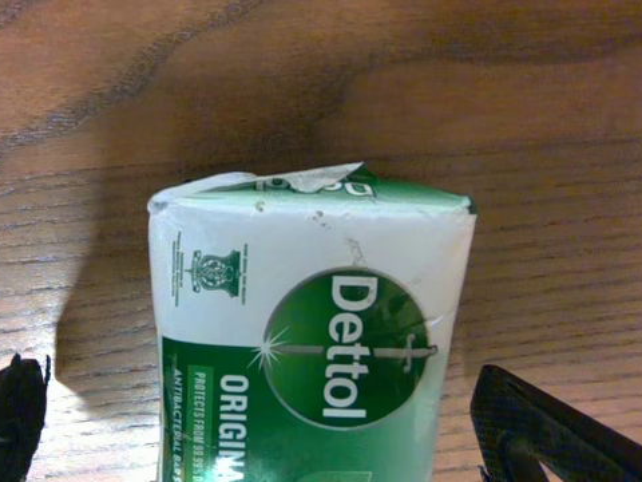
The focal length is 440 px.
[request] How far left or right, up or down, and forward or back must the fingertips move to reach the green packet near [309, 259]? Answer in centimetres. Roughly is fine. Format: JSON Use signs: + is left and down and forward.
[reply] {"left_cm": -1, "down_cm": -4, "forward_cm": -1}
